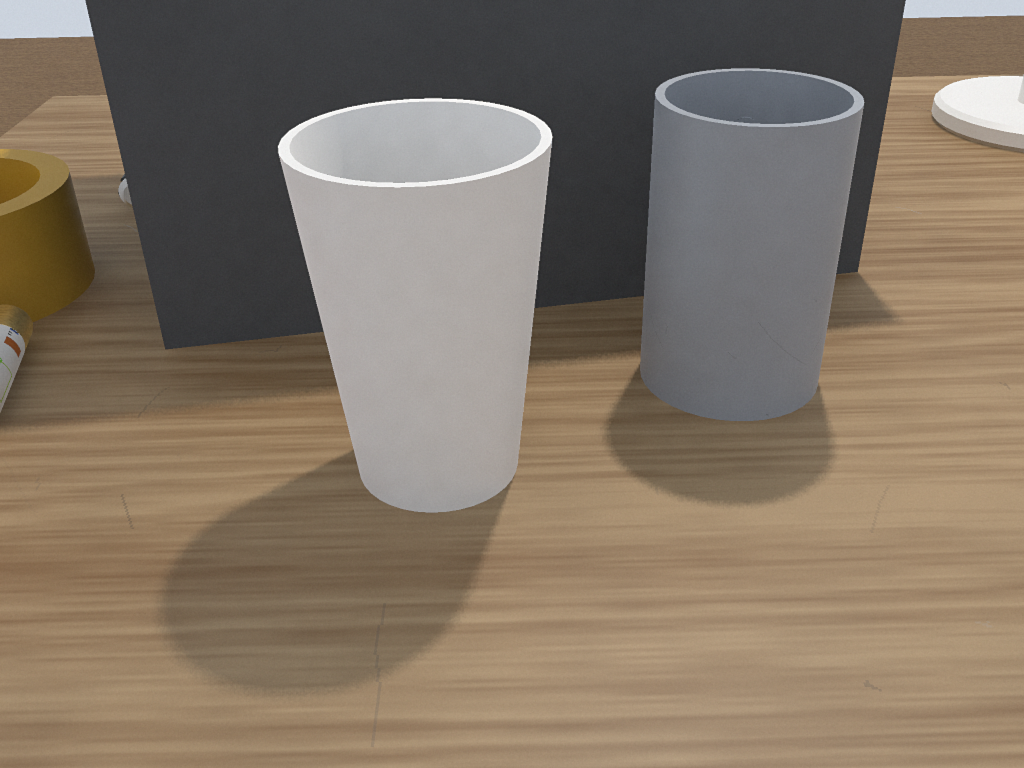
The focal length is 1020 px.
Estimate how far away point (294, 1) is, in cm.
35.0
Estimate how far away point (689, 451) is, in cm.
34.1
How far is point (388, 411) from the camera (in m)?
0.294
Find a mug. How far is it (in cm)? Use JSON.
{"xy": [744, 237], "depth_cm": 32.0}
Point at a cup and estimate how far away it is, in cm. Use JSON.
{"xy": [425, 284], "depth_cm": 26.6}
